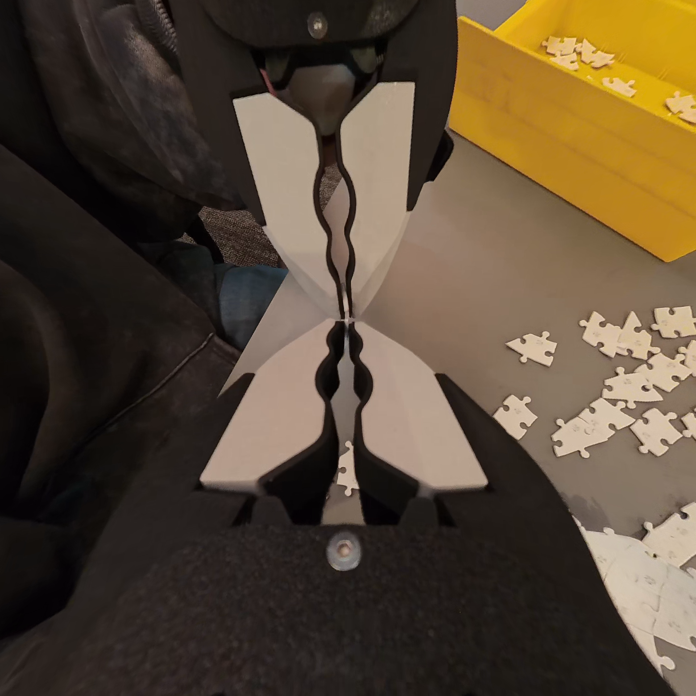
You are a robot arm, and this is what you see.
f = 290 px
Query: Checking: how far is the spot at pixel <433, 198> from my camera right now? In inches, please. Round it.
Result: 13 inches
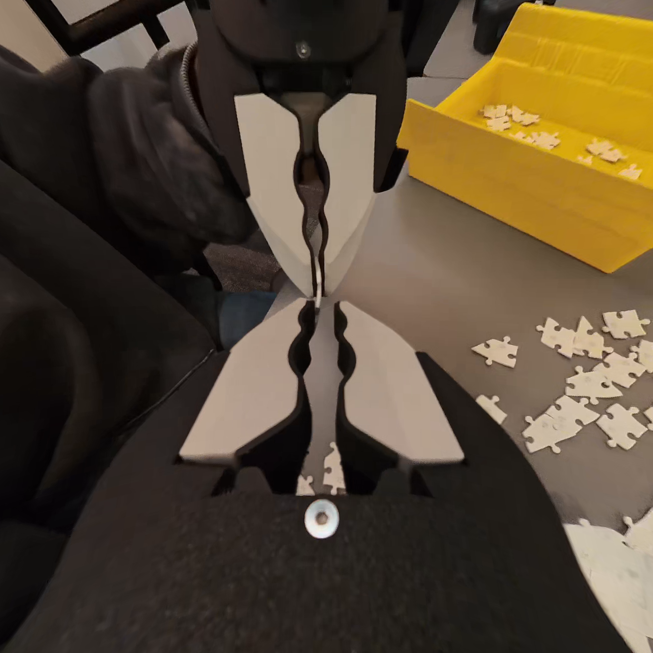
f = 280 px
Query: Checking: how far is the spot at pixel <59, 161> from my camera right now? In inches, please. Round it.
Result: 11 inches
